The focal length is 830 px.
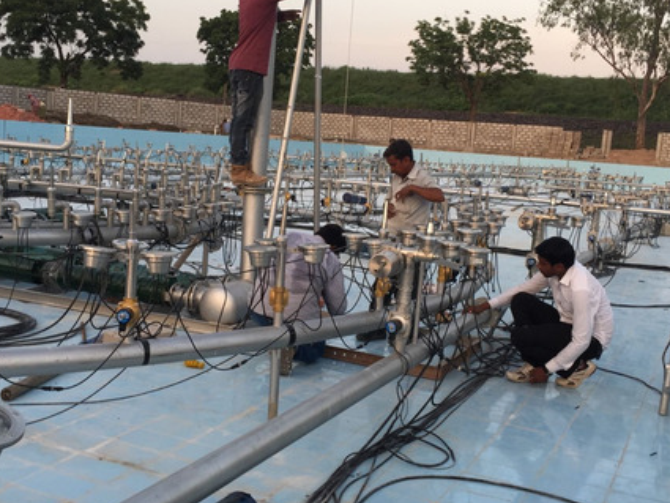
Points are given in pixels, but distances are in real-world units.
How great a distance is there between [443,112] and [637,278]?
38029 millimetres

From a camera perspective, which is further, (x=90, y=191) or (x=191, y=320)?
(x=90, y=191)

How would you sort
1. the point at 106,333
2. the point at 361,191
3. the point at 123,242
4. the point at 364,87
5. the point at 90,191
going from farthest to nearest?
the point at 364,87 → the point at 361,191 → the point at 90,191 → the point at 106,333 → the point at 123,242

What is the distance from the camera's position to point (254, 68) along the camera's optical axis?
569cm

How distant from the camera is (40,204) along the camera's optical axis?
12820mm

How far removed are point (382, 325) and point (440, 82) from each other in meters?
42.0

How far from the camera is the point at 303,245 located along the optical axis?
4599 mm

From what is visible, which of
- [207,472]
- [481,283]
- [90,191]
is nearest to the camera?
[207,472]

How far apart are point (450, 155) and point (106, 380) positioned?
2636 cm

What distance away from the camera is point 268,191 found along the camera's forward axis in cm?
619

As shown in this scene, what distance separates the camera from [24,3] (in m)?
42.3

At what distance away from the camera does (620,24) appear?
4031 cm

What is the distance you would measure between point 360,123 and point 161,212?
32046mm

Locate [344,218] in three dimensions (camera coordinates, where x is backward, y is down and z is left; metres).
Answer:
(-9.73, -0.39, -0.11)

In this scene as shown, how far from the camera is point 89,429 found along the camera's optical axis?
4.56 metres

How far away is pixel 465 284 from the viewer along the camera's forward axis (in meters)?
6.63

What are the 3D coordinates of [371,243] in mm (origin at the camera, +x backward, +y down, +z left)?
(-5020, -48, -220)

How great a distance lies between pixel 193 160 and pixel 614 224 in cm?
773

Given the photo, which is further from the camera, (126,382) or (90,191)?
(90,191)

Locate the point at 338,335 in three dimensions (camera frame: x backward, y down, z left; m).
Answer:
(-4.98, 0.50, -0.02)

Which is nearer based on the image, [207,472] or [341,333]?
[207,472]

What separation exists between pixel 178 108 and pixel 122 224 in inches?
1139

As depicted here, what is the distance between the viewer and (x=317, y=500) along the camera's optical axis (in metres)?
3.84
